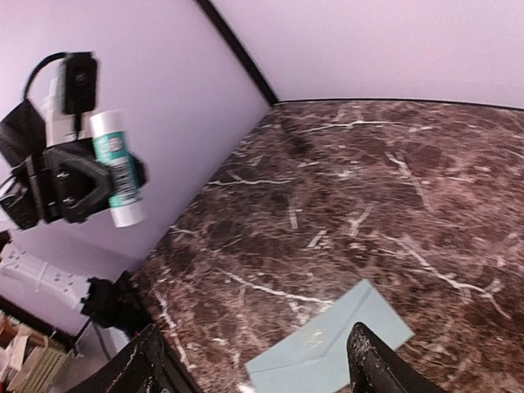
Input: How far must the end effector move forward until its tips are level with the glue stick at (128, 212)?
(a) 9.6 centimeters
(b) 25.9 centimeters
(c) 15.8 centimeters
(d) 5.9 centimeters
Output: a
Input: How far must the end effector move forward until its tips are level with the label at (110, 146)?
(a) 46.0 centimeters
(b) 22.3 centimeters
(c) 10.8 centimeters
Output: c
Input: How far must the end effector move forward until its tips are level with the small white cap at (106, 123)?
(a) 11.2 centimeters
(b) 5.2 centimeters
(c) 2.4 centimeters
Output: a
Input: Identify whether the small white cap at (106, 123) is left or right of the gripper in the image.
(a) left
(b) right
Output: a
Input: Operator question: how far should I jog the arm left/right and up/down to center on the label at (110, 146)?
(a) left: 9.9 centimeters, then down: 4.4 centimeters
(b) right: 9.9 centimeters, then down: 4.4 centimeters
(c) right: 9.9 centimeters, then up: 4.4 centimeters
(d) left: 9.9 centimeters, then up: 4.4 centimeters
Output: d
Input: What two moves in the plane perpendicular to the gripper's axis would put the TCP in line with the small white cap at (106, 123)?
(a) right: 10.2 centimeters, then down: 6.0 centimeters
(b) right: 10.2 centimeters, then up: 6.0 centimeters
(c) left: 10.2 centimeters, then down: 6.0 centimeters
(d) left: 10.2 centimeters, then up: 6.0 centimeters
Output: d
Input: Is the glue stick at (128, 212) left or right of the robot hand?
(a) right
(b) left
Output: b
